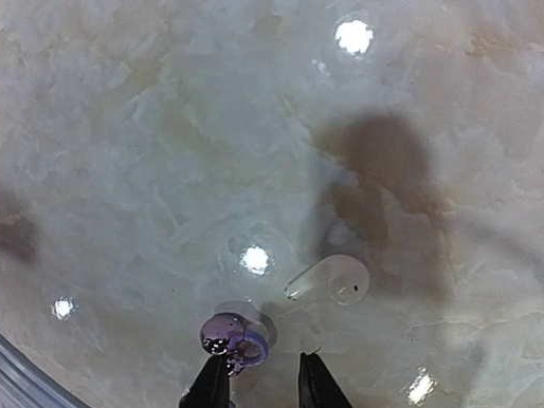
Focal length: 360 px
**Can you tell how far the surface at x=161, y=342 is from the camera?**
About 16.1cm

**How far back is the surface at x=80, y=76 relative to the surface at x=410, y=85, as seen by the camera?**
About 2.8cm

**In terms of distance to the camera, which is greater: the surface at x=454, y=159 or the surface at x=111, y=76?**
The surface at x=111, y=76

